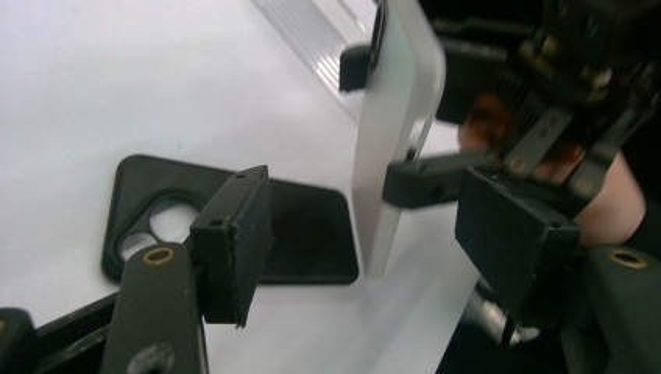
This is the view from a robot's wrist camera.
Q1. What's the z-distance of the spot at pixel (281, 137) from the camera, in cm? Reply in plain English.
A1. From the viewpoint of this photo, the spot at pixel (281, 137) is 28.4 cm away.

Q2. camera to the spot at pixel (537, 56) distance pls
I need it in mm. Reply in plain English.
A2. In this image, the depth of the spot at pixel (537, 56) is roughly 167 mm.

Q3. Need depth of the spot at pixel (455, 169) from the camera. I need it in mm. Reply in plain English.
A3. Relative to the camera, the spot at pixel (455, 169) sits at a depth of 128 mm.

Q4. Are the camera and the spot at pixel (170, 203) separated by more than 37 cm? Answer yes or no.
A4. no

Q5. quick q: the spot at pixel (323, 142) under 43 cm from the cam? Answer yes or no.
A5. yes

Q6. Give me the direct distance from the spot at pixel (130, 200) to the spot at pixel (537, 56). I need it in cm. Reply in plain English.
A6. The estimated distance from the spot at pixel (537, 56) to the spot at pixel (130, 200) is 22.7 cm.

